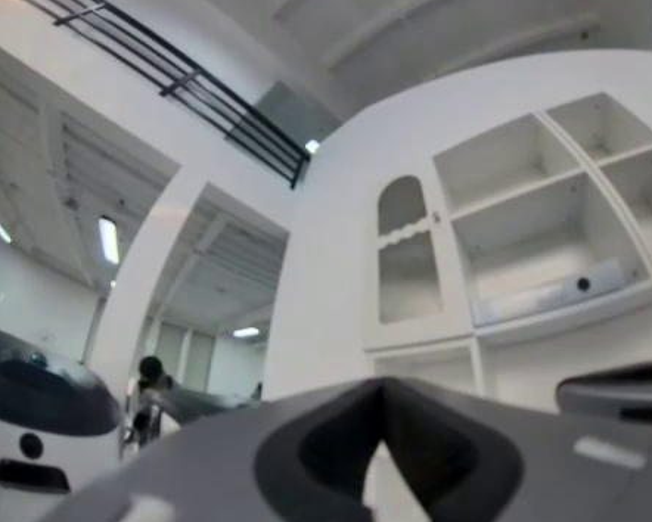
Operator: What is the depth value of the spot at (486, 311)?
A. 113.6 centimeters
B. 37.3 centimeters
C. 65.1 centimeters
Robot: B.
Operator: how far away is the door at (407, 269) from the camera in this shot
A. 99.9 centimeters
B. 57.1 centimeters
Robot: B.
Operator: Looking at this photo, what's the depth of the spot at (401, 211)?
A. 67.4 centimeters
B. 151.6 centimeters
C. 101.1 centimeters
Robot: A.
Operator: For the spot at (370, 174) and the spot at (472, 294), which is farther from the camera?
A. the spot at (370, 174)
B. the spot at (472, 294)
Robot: A.
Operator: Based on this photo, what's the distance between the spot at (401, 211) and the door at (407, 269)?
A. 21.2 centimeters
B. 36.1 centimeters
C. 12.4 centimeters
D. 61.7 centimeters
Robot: A.
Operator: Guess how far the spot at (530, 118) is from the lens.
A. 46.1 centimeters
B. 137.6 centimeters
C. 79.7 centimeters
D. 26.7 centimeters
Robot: A.
